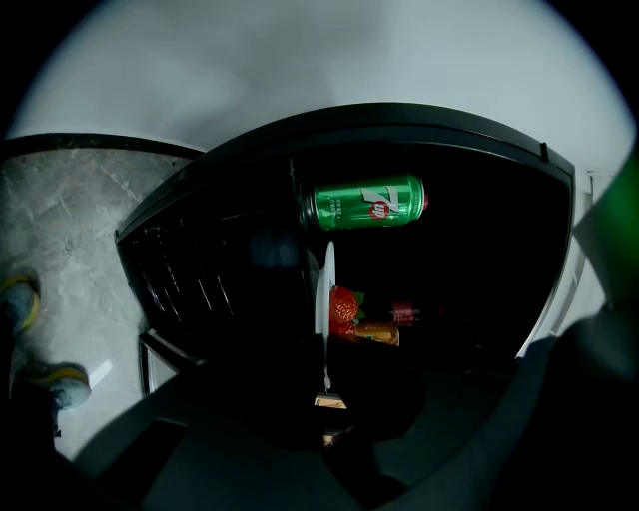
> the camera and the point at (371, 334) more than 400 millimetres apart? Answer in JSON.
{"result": false}
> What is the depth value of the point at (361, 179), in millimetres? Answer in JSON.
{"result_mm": 130}
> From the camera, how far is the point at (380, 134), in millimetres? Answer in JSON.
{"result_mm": 81}
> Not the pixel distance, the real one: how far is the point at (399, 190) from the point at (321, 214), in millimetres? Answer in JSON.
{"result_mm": 78}
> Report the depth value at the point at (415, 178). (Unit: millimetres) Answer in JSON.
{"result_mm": 121}
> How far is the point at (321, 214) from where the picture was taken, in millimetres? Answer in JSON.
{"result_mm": 147}
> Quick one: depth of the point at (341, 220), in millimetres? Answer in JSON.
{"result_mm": 148}
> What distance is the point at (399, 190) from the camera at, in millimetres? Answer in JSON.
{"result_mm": 123}
